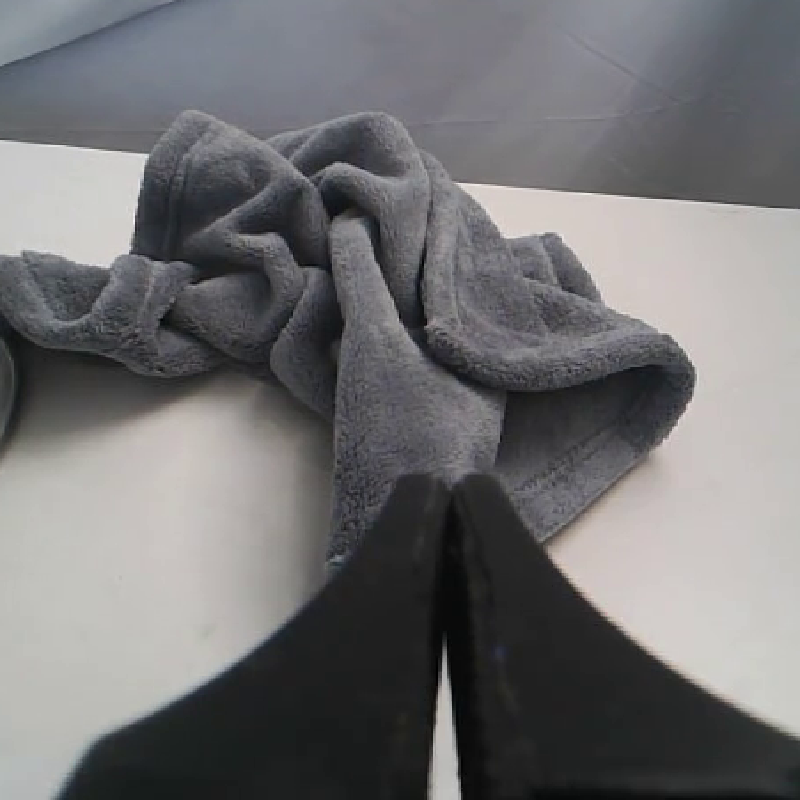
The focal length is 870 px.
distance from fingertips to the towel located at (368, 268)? 198 millimeters
